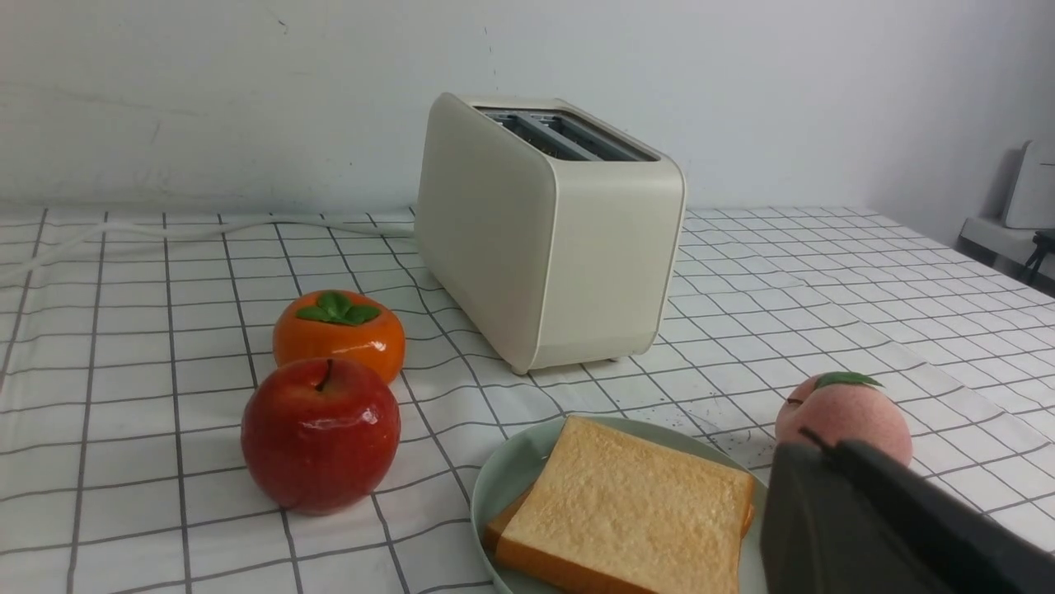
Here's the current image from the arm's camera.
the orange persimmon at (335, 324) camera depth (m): 0.458
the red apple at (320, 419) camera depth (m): 0.363
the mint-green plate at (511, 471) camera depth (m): 0.438
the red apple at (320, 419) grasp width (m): 0.077
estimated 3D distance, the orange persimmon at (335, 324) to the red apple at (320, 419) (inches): 4.2
